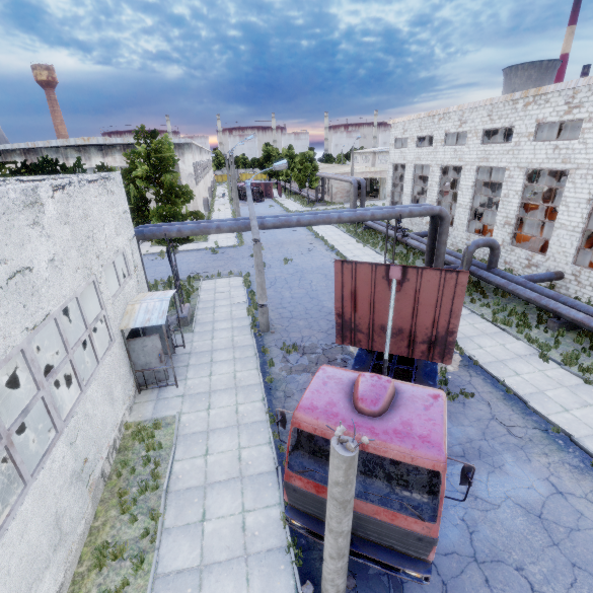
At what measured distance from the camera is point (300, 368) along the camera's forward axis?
45.4ft

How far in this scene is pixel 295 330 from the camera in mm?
16742

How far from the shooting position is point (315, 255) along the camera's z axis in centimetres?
2870

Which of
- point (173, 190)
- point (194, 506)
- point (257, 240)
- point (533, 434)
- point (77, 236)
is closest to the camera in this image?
point (194, 506)

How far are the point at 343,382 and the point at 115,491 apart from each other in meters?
7.26

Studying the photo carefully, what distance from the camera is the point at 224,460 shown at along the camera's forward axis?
9.76 m

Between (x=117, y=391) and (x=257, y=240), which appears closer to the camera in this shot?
(x=117, y=391)

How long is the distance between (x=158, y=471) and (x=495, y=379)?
1232 cm

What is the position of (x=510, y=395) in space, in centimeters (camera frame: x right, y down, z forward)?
(774, 359, 1194)

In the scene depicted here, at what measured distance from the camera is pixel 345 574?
610 centimetres

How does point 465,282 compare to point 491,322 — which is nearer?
point 465,282

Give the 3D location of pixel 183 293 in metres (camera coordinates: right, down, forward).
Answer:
(-7.65, -0.22, 21.88)

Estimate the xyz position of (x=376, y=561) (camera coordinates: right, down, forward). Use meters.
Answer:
(1.52, 5.04, 6.27)

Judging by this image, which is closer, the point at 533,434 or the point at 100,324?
the point at 533,434

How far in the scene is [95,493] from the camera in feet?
28.2

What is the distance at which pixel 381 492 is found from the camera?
5977mm

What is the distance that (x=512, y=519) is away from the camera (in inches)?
317

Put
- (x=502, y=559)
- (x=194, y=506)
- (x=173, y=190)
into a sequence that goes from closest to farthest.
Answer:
(x=502, y=559) < (x=194, y=506) < (x=173, y=190)

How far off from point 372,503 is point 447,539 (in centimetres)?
337

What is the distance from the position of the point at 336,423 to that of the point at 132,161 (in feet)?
60.9

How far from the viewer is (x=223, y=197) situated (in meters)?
73.0

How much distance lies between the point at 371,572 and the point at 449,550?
1878mm

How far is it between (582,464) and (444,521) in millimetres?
4689
